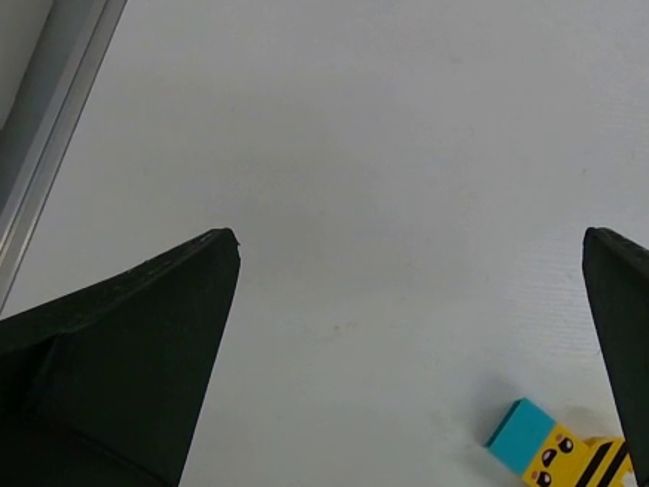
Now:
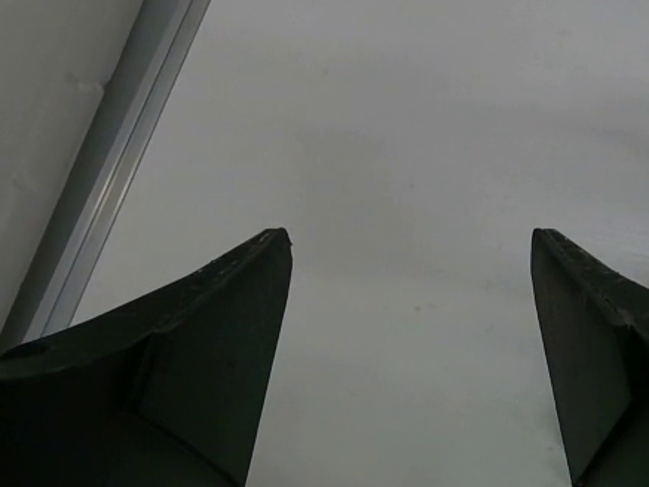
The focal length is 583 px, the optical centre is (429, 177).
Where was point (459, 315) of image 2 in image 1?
[376, 330]
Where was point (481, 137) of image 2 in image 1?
[386, 161]
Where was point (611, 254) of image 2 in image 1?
[511, 260]
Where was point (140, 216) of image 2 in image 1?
[46, 262]
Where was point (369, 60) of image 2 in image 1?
[274, 93]
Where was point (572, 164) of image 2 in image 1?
[471, 180]
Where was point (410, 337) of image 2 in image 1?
[330, 356]
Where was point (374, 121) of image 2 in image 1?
[283, 151]
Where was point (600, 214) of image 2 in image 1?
[499, 224]
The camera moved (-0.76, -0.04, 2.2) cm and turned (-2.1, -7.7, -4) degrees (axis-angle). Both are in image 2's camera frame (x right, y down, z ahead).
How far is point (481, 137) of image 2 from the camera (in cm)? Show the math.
Match in image 1: (386, 161)
Lens distortion: small
With the camera's turn undone = (386, 161) rotated by (2.1, 7.7, 4) degrees = (466, 139)
Parallax in x = 466 - 481 = -15 px
Pixels from centre = 466 - 429 = 37 px
Depth = (focal length * move right - pixels from centre * move ahead) / parallax = (583 * (-0.76) - 37 * 2.2) / (-15) = (-443.08 - 81.4) / (-15) = -524.48 / (-15) = 35.0 cm
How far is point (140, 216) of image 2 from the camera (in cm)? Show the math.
Match in image 1: (46, 262)
Lens distortion: small
With the camera's turn undone = (46, 262) rotated by (2.1, 7.7, 4) degrees = (147, 213)
Parallax in x = 147 - 140 = 7 px, too small to triangulate
Depth: about 35.8 cm
